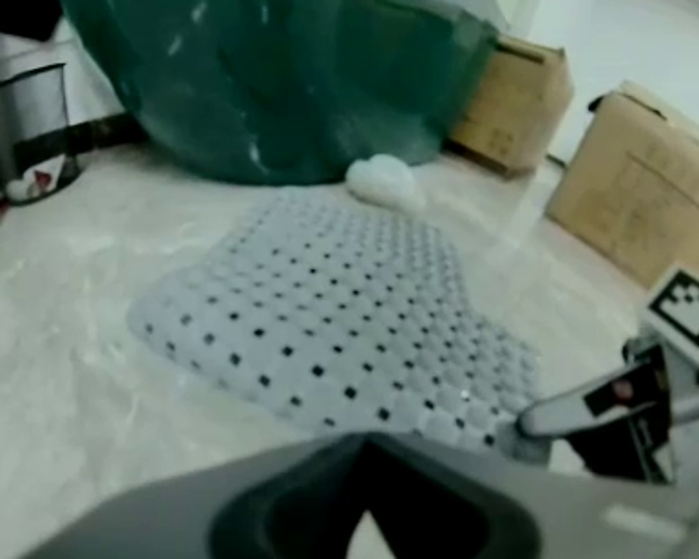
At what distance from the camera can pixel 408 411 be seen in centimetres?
18.4

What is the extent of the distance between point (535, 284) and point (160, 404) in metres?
0.557

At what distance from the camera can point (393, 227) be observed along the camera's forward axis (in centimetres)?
46.7

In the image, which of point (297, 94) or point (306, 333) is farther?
point (297, 94)

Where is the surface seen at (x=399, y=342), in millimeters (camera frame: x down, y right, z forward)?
(56, 44, 233)

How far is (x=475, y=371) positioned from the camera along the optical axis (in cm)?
22.6

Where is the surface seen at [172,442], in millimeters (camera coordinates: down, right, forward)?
(125, -140, 172)

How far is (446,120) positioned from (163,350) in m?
0.878

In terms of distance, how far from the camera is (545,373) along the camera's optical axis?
27.9 centimetres

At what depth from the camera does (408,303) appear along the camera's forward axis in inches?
11.02

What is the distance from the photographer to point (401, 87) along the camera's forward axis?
49.1 cm

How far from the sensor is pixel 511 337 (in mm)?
285

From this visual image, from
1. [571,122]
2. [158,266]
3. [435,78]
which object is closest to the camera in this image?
[158,266]

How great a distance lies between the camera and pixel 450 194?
2.237 ft

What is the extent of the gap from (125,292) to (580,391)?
447 millimetres

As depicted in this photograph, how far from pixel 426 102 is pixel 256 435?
2.397ft

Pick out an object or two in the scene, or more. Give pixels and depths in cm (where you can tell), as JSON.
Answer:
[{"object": "wire bin", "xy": [26, 127]}, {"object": "floor", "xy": [542, 303], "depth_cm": 39.3}]

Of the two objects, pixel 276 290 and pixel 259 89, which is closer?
pixel 276 290
